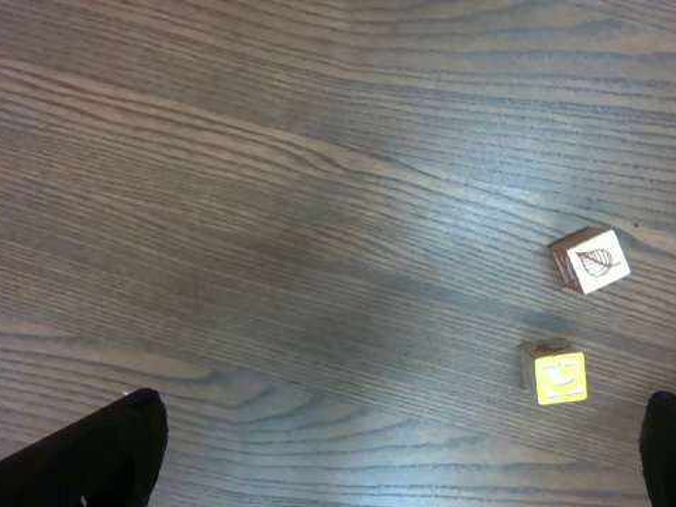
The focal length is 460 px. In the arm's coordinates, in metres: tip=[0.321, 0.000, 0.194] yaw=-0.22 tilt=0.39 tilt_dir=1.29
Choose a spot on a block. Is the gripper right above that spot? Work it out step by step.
Block: at (587, 254)
Where the gripper would land: (387, 286)
Gap right in the picture ≈ 0.117 m
Gap up in the picture ≈ 0.024 m
Picture right, in the arm's axes = (cos(yaw), sin(yaw)) = (cos(-0.22), sin(-0.22)) = (0.976, -0.218)
Picture up, in the arm's axes = (-sin(yaw), cos(yaw)) = (0.218, 0.976)
Move = gap right · picture right + gap up · picture up = 0.117 · (0.976, -0.218) + 0.024 · (0.218, 0.976) = (0.119, -0.002) m
Goal = tip + move = (0.321, 0.000) + (0.119, -0.002) = (0.440, -0.002) m
Length of the move = √(0.119² + (-0.002)²) = 0.119 m
Lined up (within 0.02 m)? 0.119 ≥ 0.02, so no
